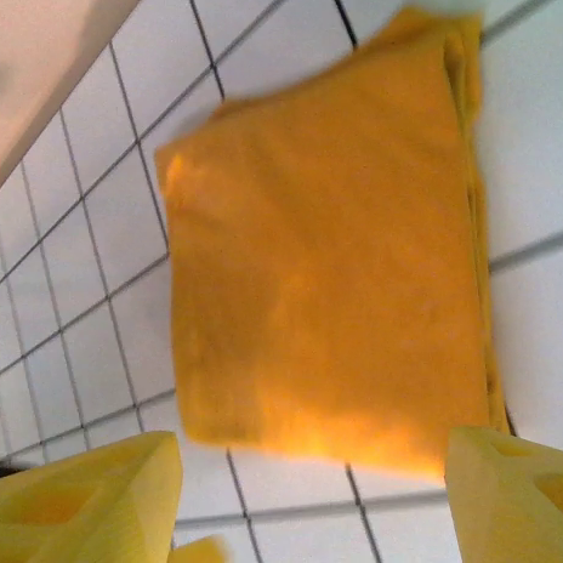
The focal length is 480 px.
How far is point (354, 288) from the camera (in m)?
0.230
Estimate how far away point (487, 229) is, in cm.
22.1
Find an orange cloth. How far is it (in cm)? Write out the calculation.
Location: (324, 198)
Opposite edges: (317, 77), (342, 459)
Apparent size = √((342 − 317)² + (459 − 77)²) = 383 px
Real size ≈ 20.2 cm
Depth = focal length × real size / apparent size = 480 × 20.2 / 383 = 25.3 cm
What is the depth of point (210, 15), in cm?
33.0
